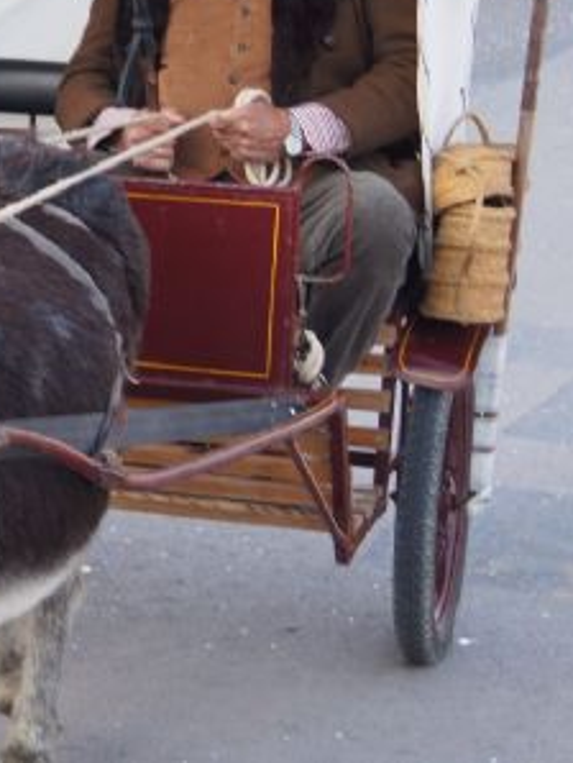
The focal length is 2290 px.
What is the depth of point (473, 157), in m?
5.38
